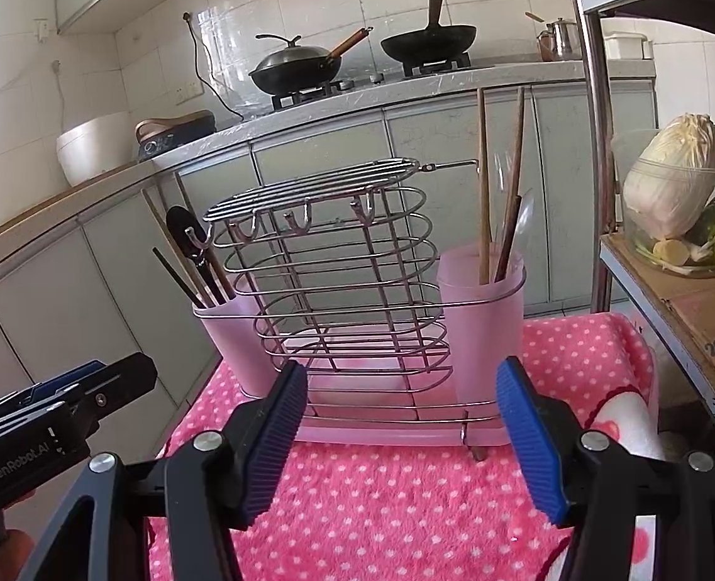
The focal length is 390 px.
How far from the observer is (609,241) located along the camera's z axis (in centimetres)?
49.0

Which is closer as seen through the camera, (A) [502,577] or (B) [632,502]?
(B) [632,502]

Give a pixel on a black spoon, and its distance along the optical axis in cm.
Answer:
(185,227), 32.4 cm

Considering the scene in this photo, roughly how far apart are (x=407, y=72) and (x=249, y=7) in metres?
0.815

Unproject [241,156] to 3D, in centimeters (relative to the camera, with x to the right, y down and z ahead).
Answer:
(-34.8, -38.6, 105.6)

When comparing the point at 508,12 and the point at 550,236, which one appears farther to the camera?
the point at 508,12

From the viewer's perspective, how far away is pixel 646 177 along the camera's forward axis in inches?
13.92

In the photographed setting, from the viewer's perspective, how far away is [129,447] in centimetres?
88.8

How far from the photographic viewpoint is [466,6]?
1156 millimetres

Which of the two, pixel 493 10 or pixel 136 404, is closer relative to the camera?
pixel 136 404

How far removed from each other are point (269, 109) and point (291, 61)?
451mm

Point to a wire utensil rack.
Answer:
(336,283)

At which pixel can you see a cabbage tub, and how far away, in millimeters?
(682, 209), 332 millimeters

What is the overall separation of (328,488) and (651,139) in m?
0.618

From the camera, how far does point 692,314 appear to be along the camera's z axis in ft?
1.000

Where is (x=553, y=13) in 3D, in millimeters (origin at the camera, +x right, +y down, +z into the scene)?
(738, -1084, 1082)

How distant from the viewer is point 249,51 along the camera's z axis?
1.387m

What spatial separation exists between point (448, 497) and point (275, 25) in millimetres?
1690

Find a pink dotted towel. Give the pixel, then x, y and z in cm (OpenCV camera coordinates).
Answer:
[393, 529], at (2.3, 18.9, 26.4)

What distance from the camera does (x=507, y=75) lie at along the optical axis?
810mm

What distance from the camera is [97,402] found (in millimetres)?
131
